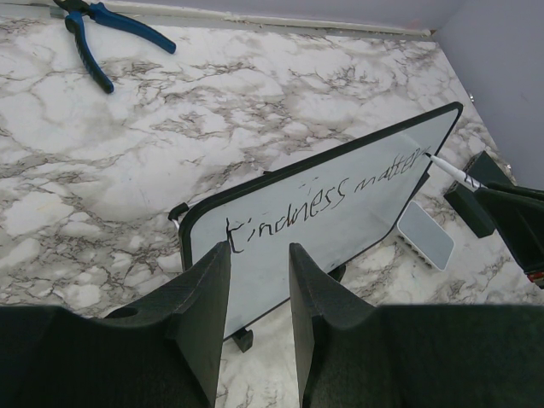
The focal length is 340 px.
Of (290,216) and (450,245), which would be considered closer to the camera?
(290,216)

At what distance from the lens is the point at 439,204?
57.4cm

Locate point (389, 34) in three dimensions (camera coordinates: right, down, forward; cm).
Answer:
(25.8, -37.1, 73.0)

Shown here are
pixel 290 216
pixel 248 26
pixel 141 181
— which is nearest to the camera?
pixel 290 216

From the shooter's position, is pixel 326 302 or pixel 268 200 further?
pixel 268 200

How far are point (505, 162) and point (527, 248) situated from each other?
528mm

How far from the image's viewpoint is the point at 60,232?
0.332 meters

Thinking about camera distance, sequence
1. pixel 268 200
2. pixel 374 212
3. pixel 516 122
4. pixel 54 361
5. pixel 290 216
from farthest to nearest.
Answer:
1. pixel 516 122
2. pixel 374 212
3. pixel 290 216
4. pixel 268 200
5. pixel 54 361

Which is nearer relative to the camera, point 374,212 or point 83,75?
point 374,212

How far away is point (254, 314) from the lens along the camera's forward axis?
1.121 ft

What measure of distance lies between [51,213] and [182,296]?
1.046 ft

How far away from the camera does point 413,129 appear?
0.918 ft

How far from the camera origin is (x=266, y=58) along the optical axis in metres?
0.538

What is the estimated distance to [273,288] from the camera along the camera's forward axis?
0.328 meters

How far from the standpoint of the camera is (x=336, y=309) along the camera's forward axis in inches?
2.98

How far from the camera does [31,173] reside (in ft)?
1.121

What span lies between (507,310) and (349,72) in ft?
2.096

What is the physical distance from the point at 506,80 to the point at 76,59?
81.1 cm

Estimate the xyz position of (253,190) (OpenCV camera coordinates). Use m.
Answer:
(-0.011, -0.008, 0.200)

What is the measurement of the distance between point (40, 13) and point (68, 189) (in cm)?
23.9

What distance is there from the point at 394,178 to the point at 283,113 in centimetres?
23.7

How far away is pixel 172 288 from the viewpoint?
92mm

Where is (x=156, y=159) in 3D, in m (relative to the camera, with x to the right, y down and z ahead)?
(-0.138, -0.054, 0.401)
